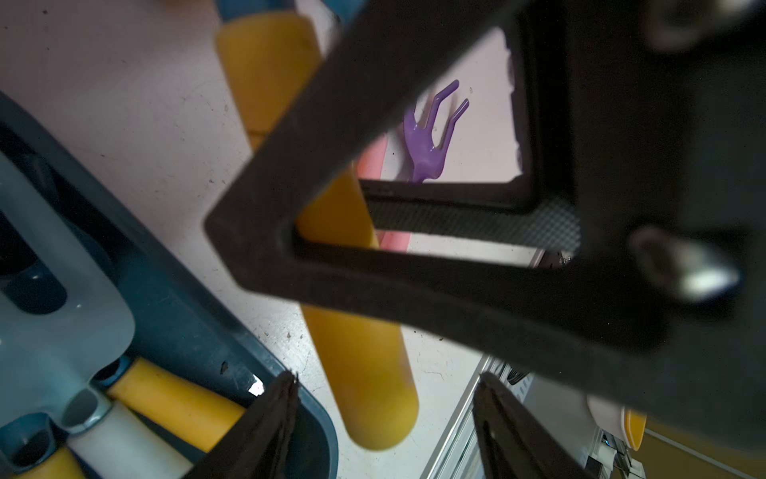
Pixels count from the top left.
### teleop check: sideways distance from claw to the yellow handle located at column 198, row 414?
Left: 9.8 centimeters.

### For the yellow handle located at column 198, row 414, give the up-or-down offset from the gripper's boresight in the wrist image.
Down: 5.4 centimeters.

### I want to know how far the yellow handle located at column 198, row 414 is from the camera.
14.0 centimeters.

